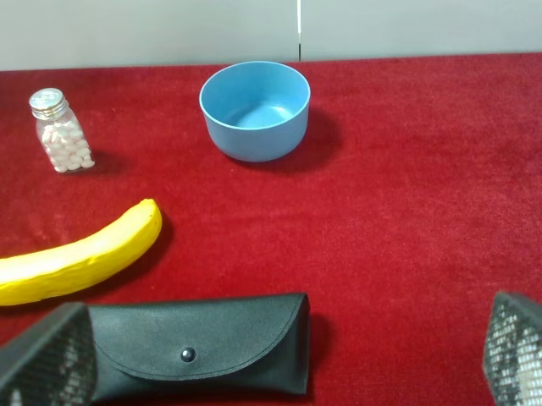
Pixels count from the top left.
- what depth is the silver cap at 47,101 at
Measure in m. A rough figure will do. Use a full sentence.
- The silver cap at 47,101 lies at roughly 0.48 m from the camera.
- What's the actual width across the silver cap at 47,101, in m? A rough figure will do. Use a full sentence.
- The true width of the silver cap at 47,101 is 0.03 m.
